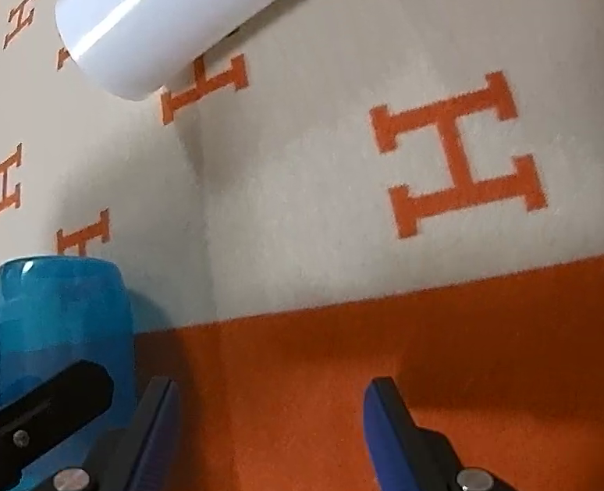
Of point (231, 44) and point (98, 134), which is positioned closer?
point (231, 44)

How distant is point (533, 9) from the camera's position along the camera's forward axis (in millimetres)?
123

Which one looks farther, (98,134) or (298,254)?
(98,134)

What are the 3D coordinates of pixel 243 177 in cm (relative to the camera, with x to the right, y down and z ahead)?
(-2.1, -2.4, 16.8)

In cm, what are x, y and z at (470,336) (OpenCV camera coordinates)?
(4.7, 2.5, 12.5)

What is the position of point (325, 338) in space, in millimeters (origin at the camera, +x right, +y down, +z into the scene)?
(7, 29, 146)

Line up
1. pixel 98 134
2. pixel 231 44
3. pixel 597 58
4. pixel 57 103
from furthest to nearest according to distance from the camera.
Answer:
pixel 57 103
pixel 98 134
pixel 231 44
pixel 597 58

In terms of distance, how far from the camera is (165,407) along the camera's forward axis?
0.100m

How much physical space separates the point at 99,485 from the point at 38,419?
0.191 feet

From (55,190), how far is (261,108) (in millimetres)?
134

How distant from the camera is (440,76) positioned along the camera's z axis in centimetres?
13.7

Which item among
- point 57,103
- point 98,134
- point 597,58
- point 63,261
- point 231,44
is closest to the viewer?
point 597,58

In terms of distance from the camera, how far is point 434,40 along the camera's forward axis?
0.454ft

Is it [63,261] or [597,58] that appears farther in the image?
[63,261]

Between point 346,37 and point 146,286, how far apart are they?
123mm

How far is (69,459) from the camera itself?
13.4 centimetres

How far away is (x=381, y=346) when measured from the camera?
0.137 m

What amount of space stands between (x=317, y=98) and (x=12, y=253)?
0.682 feet

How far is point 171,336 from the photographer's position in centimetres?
17.8

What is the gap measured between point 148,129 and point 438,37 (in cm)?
12.6

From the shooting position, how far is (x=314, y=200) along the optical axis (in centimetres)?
15.3

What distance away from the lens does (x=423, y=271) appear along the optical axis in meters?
0.134

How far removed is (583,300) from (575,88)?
0.195 feet
